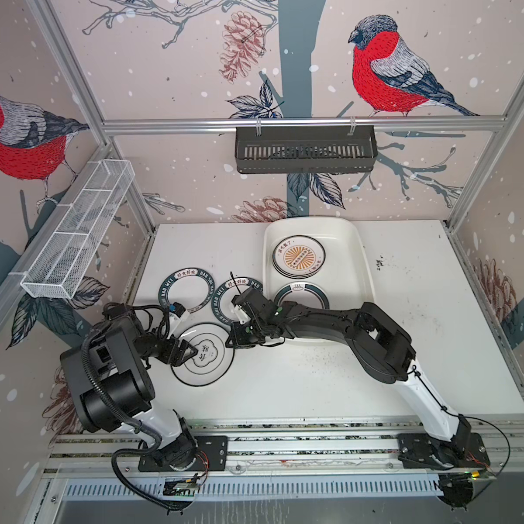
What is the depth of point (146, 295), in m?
1.03
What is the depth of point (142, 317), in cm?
81.1
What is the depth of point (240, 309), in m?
0.78
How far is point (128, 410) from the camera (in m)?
0.47
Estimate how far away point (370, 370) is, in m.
0.58
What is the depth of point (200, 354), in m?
0.90
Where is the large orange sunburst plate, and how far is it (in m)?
(295, 257), 1.103 m
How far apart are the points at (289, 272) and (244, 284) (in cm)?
15.4
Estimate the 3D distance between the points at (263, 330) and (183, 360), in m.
0.24
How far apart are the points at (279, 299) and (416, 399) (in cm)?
50.2
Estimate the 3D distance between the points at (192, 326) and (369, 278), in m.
0.55
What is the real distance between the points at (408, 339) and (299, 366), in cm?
37.4
